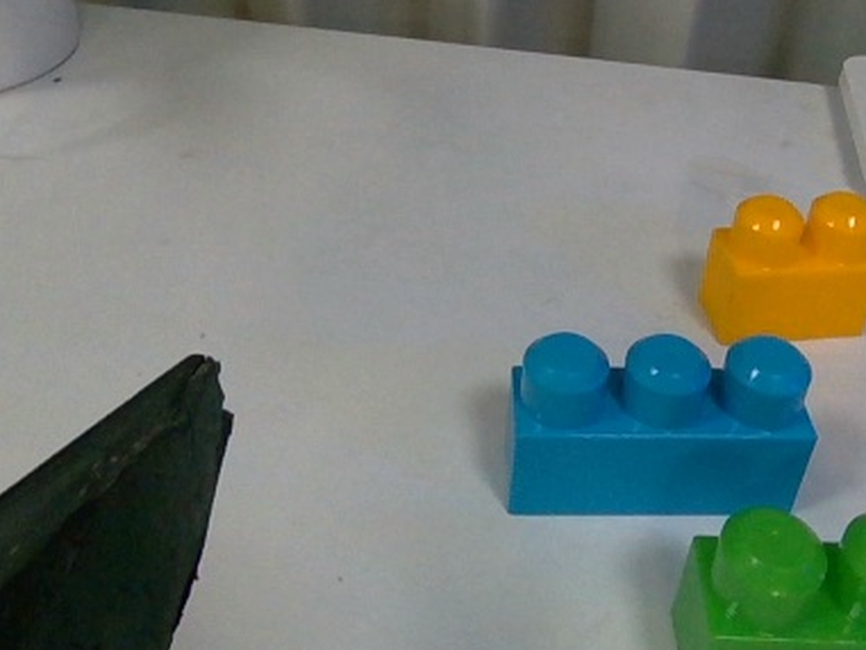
<question>Quick one: down or up in the image to get the gripper clear of the blue brick at 667,435?</question>
<answer>Up</answer>
<question>Would the yellow block at 787,276 need to move right or left in this photo to end up aligned with the gripper?</question>
<answer>Left</answer>
<question>To be horizontally centred in the wrist-camera photo, does the blue brick at 667,435 need to move right or left?</question>
<answer>Left</answer>
<question>Considering only the image's vertical axis, to reach the yellow block at 787,276, which way does the blue brick at 667,435 need to move?</question>
<answer>Up</answer>
